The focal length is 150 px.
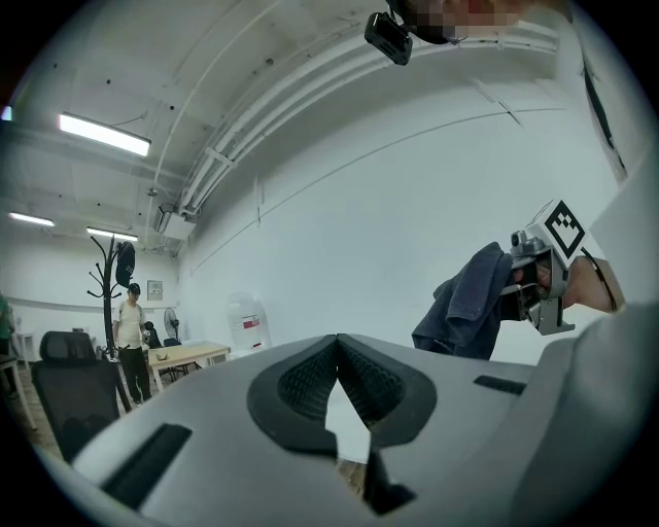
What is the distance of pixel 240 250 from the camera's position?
170.0 cm

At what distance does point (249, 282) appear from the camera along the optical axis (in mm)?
1555

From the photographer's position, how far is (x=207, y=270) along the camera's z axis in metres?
2.188

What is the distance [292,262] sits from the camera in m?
1.275

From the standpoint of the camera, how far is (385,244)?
3.016 ft

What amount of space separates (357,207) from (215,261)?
222.4 cm

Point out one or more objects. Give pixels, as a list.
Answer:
- cloth (469, 304)

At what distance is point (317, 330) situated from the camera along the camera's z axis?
1.095 m

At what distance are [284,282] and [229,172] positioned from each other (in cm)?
238.6

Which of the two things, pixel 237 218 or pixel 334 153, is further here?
pixel 237 218

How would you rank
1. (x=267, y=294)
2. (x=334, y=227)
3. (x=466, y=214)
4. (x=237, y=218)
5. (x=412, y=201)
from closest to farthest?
(x=466, y=214), (x=412, y=201), (x=334, y=227), (x=267, y=294), (x=237, y=218)

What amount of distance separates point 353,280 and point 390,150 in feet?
3.226

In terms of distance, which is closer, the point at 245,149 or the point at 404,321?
the point at 404,321

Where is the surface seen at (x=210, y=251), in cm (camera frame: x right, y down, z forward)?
(-199.9, -15.3, 216.6)

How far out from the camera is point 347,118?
1.181 metres

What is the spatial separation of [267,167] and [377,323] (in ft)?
6.626

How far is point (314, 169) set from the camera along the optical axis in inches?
50.53

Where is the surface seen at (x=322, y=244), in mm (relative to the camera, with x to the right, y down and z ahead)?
(-70, -124, 1150)
